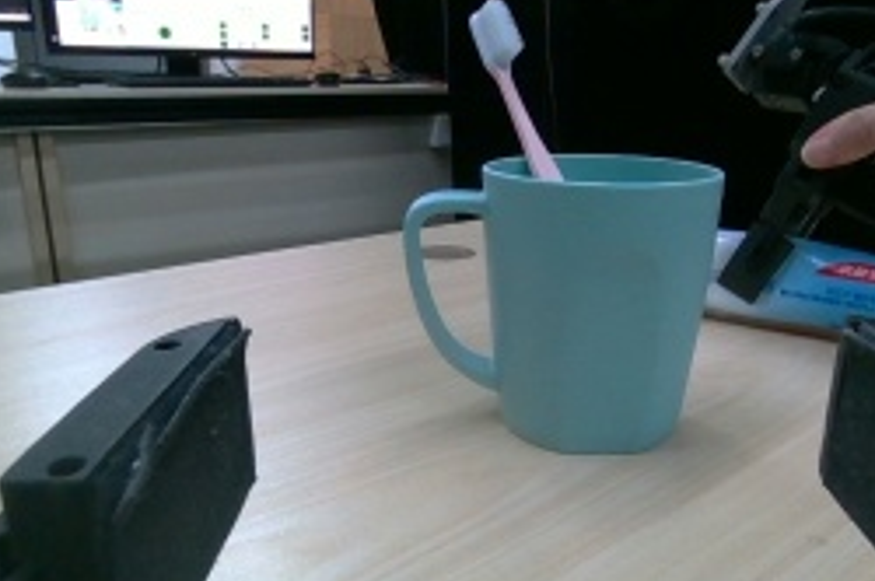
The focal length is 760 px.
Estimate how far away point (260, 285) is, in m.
0.494
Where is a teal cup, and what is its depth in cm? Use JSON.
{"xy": [600, 236], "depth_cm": 24.6}
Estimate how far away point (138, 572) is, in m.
0.068
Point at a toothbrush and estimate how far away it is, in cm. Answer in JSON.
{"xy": [495, 29], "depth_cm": 31.2}
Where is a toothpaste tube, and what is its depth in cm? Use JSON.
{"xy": [834, 285], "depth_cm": 37.7}
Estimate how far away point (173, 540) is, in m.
0.076
